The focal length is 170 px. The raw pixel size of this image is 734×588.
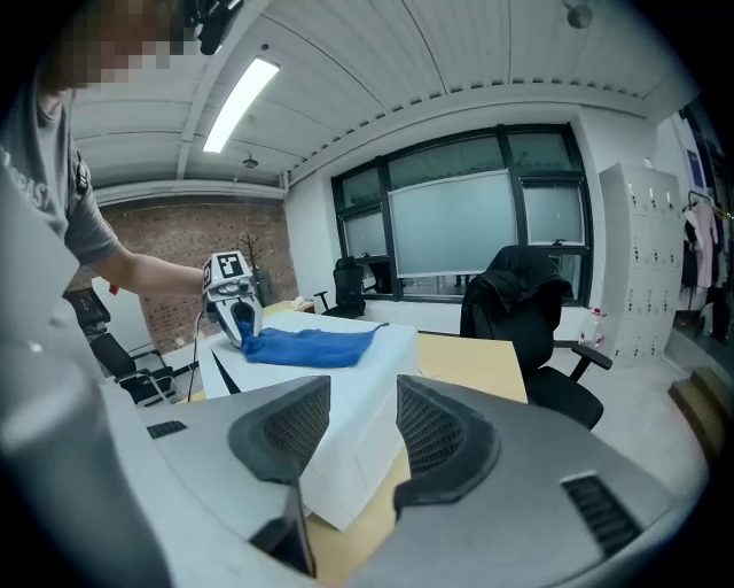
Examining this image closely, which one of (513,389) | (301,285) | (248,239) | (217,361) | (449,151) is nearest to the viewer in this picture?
(217,361)

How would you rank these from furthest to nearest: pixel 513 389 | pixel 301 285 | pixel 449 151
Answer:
pixel 301 285 → pixel 449 151 → pixel 513 389

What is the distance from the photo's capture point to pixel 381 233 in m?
2.62

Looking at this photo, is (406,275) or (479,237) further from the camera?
(406,275)

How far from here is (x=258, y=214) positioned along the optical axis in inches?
110.62

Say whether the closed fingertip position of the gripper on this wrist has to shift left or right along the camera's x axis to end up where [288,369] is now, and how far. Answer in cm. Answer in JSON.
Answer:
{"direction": "left", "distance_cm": 10.5}

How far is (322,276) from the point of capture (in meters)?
3.06

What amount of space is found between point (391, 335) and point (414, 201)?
245.7 cm

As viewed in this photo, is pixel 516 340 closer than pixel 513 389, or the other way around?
pixel 513 389

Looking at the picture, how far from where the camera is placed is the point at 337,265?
8.570 feet

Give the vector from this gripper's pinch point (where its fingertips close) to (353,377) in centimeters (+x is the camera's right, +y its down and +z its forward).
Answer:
(-0.6, 5.5, 10.0)

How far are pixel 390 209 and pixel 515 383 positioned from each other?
100.11 inches

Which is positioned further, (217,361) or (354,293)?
(354,293)

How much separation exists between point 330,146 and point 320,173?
1.635 ft

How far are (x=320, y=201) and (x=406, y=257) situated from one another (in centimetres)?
171.5

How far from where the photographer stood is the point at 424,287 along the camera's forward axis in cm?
253.0

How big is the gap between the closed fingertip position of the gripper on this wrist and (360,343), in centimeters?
16.2

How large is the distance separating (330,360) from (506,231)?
7.980ft

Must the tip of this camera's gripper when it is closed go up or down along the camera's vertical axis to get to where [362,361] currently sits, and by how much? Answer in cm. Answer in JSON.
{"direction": "down", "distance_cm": 4.6}

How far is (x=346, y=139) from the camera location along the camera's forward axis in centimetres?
202.6

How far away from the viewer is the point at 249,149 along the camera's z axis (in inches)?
70.55

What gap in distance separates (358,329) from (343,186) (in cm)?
319.6

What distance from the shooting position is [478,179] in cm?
170.7

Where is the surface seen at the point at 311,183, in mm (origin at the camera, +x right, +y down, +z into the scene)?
(-935, -1925, 2705)

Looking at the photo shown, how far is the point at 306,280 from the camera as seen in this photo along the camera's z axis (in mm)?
3357

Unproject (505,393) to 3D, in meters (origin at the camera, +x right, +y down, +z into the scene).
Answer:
(0.403, 0.289, 0.374)

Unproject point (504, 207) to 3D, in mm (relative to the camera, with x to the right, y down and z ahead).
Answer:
(1681, -1022, 1634)
